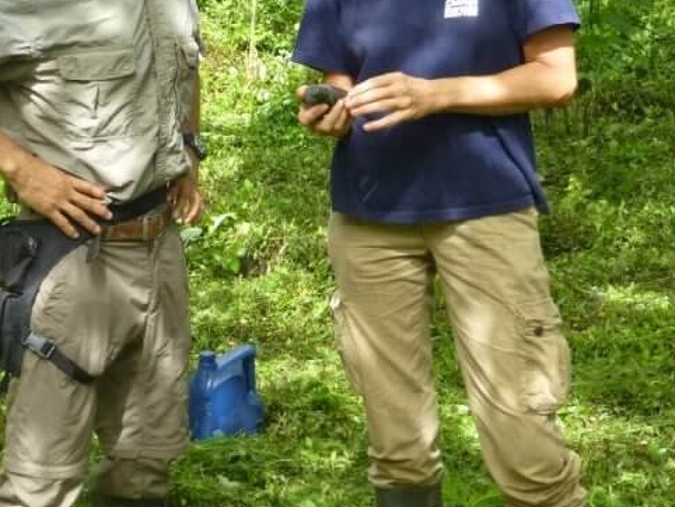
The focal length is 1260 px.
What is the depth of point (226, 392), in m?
4.555
